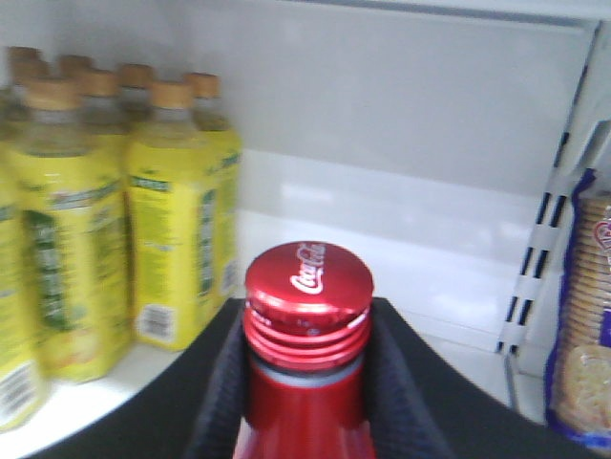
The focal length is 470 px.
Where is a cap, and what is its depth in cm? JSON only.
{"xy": [308, 287], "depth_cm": 9.1}
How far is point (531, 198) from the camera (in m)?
0.387
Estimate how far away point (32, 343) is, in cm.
31.5
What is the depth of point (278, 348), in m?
0.086
